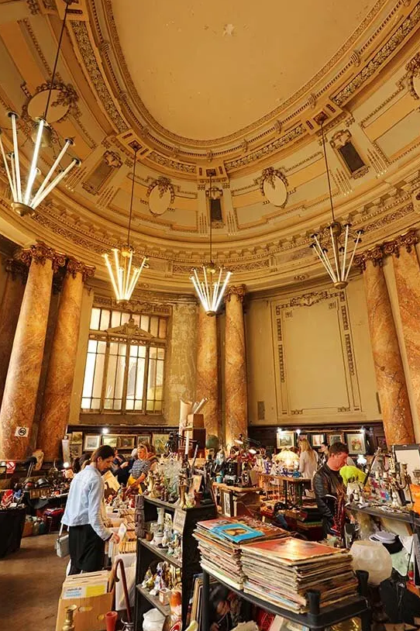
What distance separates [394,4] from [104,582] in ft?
32.7

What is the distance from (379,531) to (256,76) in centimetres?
910

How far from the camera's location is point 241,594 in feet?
5.41

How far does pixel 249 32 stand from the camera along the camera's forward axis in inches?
284

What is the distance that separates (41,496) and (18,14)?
28.6 feet

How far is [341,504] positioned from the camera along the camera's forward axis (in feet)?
9.37

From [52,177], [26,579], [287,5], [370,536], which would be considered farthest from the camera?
[52,177]

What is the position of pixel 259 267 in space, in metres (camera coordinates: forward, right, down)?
(10.81, 1.55, -1.53)

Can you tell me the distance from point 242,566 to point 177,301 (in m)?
9.87

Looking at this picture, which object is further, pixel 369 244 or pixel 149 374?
pixel 149 374

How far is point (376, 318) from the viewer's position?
7962mm

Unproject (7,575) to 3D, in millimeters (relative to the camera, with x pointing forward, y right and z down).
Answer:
(4326, -2556, 3277)

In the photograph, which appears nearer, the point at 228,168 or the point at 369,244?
the point at 369,244

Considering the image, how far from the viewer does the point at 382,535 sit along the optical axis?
251 centimetres

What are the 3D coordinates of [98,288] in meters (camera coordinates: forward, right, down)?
(10.25, -3.33, -0.80)

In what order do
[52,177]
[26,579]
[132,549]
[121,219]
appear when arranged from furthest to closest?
[121,219], [52,177], [26,579], [132,549]

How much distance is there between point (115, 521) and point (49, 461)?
4.13 meters

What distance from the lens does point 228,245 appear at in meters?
11.1

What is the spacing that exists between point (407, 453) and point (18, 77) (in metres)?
8.96

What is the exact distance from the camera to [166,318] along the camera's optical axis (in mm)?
11280

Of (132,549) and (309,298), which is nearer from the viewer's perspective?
(132,549)

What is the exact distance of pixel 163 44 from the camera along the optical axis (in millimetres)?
7339

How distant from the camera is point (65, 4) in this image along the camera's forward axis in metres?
6.08
